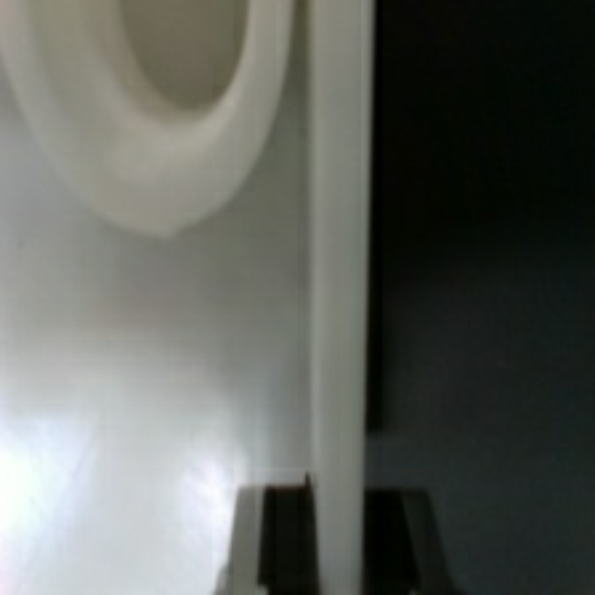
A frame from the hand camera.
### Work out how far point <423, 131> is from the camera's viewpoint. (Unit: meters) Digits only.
0.082

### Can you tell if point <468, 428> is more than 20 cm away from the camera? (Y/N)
N

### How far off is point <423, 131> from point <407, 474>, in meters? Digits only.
0.045

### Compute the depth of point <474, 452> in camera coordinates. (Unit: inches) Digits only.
3.9

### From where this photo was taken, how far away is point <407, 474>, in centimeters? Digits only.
9.8

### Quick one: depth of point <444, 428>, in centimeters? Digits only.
9.6

